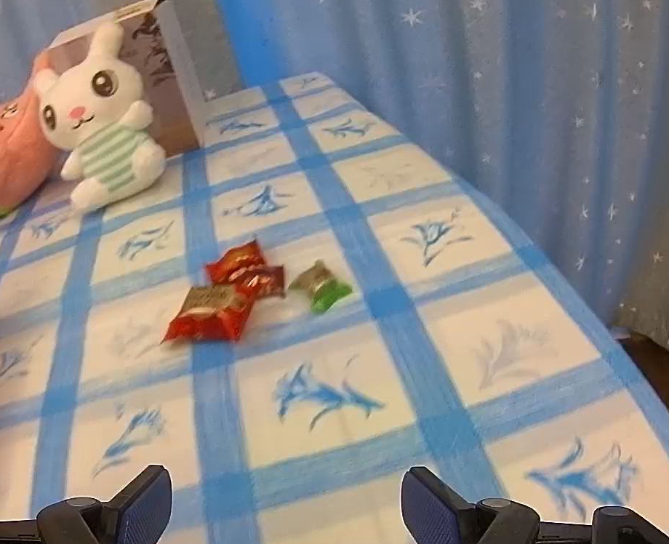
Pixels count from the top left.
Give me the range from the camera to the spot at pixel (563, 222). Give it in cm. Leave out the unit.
97.2
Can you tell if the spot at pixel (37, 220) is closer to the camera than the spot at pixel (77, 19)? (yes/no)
yes
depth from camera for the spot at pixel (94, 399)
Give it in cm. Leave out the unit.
33.4
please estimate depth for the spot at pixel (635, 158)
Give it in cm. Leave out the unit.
87.6
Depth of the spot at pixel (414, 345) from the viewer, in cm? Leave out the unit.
32.5
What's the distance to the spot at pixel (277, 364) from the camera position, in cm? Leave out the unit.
33.2
